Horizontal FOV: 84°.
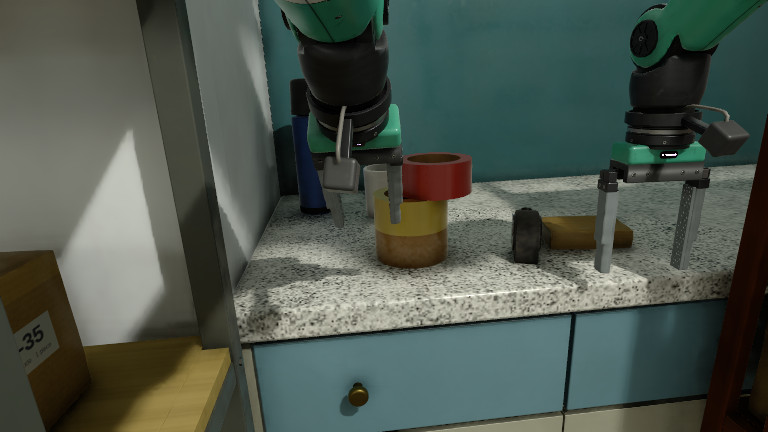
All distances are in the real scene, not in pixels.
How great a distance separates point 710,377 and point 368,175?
0.612 metres

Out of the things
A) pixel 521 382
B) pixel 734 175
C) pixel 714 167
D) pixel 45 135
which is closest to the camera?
pixel 45 135

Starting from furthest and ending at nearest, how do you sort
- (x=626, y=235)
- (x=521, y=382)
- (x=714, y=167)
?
(x=714, y=167) > (x=626, y=235) > (x=521, y=382)

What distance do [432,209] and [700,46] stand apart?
1.078ft

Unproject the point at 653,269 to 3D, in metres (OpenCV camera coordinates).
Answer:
(0.354, 0.070, 0.565)

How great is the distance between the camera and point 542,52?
3.310ft

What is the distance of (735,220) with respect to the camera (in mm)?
733

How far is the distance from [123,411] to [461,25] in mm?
939

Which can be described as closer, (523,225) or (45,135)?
(45,135)

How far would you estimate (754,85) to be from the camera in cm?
108.7

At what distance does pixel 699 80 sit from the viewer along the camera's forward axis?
1.367 ft

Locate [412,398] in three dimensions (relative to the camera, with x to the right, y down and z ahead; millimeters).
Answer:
(38, 243, 572)

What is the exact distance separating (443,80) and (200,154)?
0.724 metres

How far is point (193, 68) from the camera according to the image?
0.400m

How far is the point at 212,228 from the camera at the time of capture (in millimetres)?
424

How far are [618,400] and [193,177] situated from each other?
24.68 inches

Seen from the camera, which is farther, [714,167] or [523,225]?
[714,167]

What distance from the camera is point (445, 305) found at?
0.522 metres

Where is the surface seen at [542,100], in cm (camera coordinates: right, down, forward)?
(38.4, -28.0, 104.2)

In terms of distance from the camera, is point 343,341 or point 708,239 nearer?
point 343,341

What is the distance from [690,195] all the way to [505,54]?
634 mm

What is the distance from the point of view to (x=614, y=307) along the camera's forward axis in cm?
55.0

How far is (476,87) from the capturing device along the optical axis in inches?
40.00
